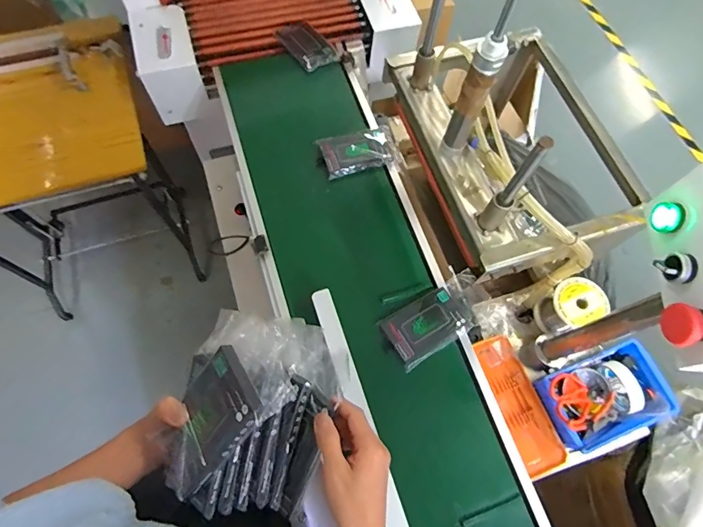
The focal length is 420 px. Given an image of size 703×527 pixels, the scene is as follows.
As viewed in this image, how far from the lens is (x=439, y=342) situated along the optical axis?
70.3cm

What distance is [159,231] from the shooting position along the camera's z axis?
4.919 ft

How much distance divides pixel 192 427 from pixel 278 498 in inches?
4.67

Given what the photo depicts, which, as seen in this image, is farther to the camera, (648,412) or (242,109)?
(242,109)

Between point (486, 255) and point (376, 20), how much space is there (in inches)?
27.75

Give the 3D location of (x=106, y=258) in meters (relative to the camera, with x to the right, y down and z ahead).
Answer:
(-0.852, -0.016, 1.459)

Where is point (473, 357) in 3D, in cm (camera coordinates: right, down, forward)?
(20.6, 16.0, 71.1)

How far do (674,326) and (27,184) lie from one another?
42.50 inches

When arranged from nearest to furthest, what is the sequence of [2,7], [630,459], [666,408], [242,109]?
[666,408] → [630,459] → [242,109] → [2,7]

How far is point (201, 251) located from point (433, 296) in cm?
106.3

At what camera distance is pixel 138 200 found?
57.97 inches

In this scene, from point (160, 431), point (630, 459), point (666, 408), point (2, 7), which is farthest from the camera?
point (2, 7)

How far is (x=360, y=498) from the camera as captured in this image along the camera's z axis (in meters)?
0.382

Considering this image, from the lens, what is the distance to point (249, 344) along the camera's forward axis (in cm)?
43.5

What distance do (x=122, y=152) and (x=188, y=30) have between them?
30.3 cm

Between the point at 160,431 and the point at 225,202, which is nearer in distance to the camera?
the point at 160,431

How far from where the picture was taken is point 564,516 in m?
1.018

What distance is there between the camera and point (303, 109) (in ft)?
3.462

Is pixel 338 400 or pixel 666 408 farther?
pixel 666 408

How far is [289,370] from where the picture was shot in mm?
431

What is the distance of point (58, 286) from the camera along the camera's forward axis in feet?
4.569

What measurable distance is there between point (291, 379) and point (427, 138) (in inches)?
16.28

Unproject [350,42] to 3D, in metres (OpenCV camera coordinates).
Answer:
(-0.003, -0.508, 0.963)
